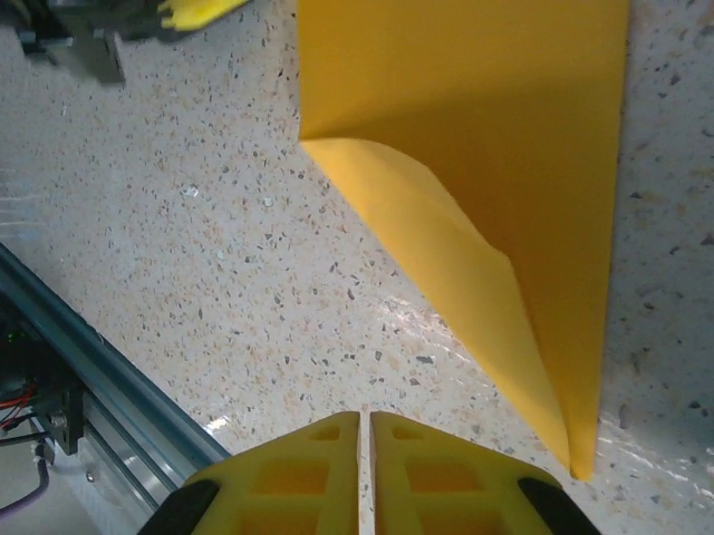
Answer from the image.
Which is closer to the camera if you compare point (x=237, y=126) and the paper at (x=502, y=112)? The paper at (x=502, y=112).
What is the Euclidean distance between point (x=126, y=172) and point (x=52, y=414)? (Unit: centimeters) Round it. 24 cm.
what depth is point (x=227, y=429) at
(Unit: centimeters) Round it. 21 cm.
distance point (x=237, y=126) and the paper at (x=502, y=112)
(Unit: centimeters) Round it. 11 cm.
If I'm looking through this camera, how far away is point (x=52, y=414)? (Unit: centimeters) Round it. 36 cm.
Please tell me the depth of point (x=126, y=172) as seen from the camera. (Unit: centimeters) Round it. 24 cm.
